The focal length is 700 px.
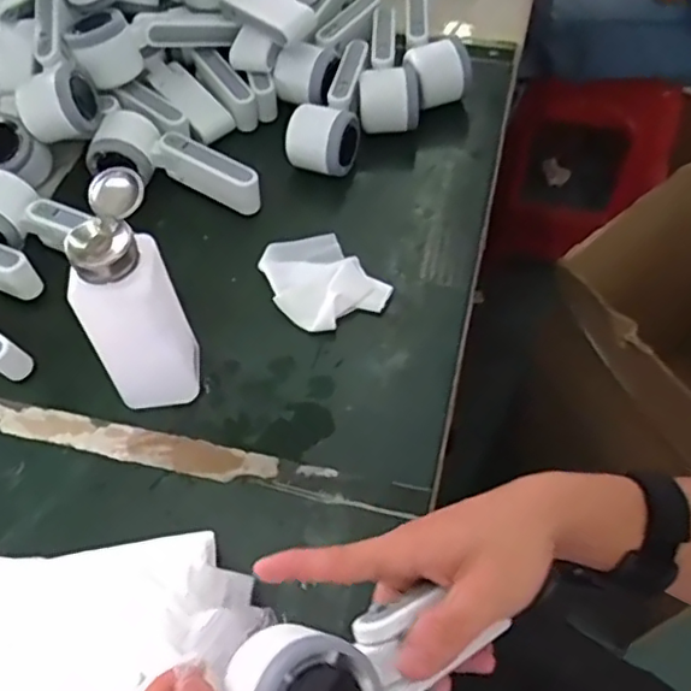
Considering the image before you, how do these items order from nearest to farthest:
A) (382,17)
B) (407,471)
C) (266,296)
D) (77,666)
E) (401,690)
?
(401,690), (77,666), (407,471), (266,296), (382,17)

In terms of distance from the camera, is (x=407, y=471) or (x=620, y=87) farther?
(x=620, y=87)

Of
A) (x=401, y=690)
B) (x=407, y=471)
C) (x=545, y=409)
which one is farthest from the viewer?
(x=545, y=409)

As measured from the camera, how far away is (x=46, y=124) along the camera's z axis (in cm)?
62.6

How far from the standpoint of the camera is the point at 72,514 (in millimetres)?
505

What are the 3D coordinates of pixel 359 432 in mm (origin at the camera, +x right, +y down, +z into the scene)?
(10, 65, 528)

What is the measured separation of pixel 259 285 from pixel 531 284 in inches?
38.41

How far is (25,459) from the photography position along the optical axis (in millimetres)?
529

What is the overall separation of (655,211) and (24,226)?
2.459 feet

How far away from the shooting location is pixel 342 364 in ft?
1.860

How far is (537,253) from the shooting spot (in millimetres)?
1420

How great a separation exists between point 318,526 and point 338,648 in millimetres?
187

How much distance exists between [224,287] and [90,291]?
181 mm

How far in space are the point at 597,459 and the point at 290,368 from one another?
483mm

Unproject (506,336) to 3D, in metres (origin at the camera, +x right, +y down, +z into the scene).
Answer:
(0.350, -0.020, 1.532)

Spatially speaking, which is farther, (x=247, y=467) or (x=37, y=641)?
(x=247, y=467)

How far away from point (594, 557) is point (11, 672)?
1.117 feet

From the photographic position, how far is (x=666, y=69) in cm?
108.9

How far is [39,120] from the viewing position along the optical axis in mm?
626

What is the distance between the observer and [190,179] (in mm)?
653

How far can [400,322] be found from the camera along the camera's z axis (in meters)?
0.586

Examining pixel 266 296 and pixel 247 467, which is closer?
pixel 247 467

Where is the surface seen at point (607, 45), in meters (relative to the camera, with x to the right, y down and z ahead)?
(0.398, -0.456, 1.070)
